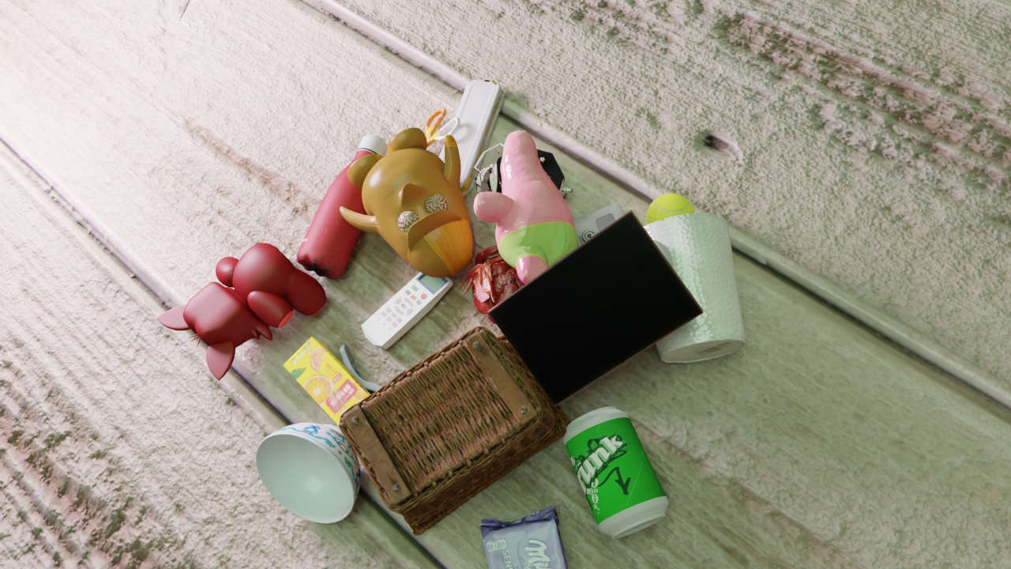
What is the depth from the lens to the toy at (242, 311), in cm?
105.7
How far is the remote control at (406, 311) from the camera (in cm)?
105.2
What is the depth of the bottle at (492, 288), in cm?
99.7
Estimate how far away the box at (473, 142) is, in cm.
114.9
